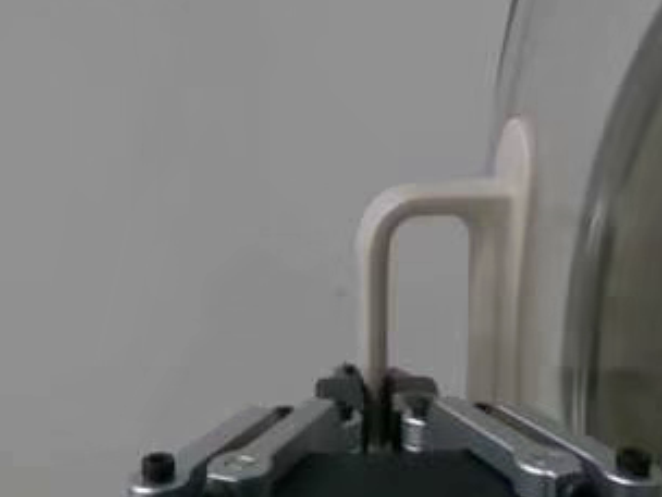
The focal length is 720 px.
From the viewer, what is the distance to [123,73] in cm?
51.1

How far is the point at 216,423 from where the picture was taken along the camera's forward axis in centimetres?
55.7

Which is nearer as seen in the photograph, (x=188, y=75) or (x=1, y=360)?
(x=188, y=75)

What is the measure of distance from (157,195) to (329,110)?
14.1 cm

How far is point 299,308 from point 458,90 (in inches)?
7.82

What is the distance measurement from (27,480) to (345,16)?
43.2 centimetres

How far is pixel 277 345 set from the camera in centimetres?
54.6

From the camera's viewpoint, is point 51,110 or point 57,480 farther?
point 57,480

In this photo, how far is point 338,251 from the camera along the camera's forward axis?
0.53 m

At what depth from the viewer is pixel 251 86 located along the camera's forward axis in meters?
0.51

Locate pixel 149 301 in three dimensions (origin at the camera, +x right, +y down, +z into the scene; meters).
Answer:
(-0.136, 0.040, 0.540)

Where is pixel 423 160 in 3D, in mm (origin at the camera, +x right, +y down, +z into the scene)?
(68, -65, 522)

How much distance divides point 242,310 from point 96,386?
128 mm

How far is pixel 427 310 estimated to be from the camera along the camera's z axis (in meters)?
0.54

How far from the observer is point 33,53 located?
51.0 cm

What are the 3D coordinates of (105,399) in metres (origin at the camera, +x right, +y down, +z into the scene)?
(-0.173, 0.116, 0.555)

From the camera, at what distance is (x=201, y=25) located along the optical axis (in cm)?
50.4

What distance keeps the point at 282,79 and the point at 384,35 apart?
0.262 ft

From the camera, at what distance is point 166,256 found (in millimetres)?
534

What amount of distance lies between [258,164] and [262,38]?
3.55 inches

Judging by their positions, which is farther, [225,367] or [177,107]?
[225,367]
